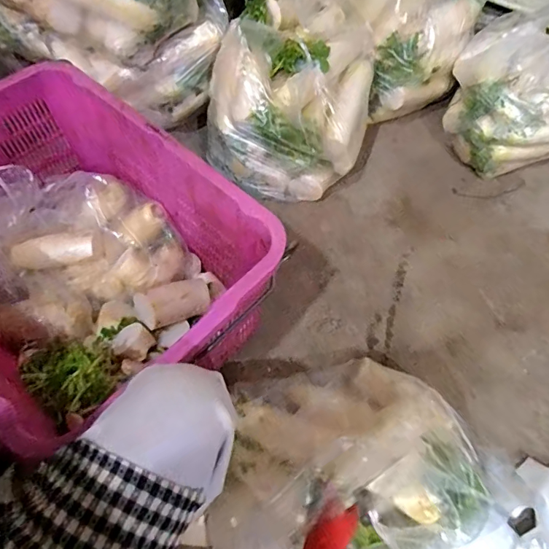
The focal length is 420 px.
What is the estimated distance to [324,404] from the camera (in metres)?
0.776

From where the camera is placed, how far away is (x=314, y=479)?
0.612m

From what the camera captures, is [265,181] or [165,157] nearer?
[165,157]

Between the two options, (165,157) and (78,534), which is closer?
(78,534)

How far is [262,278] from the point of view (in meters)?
0.621

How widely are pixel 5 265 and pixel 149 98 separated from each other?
547 mm

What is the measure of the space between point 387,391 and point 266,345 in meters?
0.282

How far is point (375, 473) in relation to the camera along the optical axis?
643mm

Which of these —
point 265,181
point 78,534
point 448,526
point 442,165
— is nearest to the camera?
point 78,534

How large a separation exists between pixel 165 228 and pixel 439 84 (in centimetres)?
86.3

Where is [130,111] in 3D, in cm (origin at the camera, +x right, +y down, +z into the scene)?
(-26.7, -30.1, 77.5)

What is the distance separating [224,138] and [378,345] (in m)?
0.607

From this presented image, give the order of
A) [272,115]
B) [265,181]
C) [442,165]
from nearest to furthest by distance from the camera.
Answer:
[272,115] → [265,181] → [442,165]

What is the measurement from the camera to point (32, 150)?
924mm

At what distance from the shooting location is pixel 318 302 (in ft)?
3.240

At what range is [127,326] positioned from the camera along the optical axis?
0.811 meters

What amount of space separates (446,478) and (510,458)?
0.586ft

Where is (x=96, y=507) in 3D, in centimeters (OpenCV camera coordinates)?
(-15.9, 20.8, 37.7)

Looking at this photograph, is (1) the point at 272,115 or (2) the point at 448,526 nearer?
(2) the point at 448,526

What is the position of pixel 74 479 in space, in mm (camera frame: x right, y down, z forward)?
(-189, 193, 398)

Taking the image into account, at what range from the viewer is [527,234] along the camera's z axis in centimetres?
110.7

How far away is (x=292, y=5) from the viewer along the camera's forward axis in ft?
3.167

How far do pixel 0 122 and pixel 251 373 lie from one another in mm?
722
